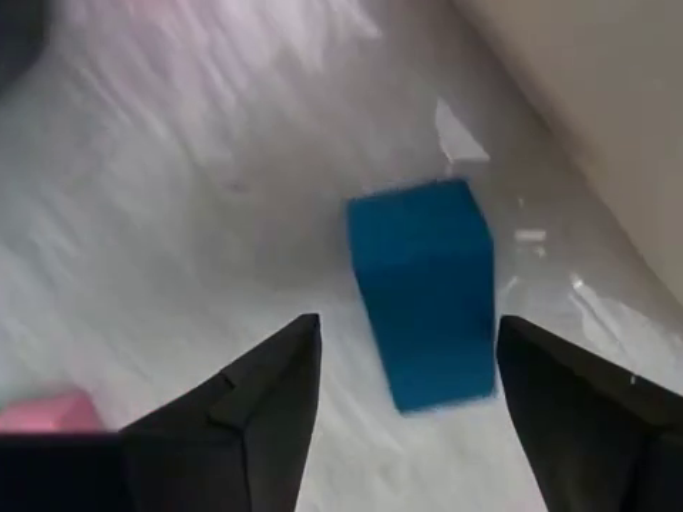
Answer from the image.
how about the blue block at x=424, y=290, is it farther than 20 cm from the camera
No.
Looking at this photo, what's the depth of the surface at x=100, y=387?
Around 14.0 cm.
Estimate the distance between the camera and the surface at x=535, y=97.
Around 10.8 cm.
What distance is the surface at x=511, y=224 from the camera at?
Around 11.8 cm.
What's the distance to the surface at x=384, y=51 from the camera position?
Around 10.7 cm.
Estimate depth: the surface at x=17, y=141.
Around 11.8 cm.
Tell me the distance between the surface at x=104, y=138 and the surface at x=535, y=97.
Around 10.6 cm.
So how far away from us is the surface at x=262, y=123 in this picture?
Around 11.4 cm.
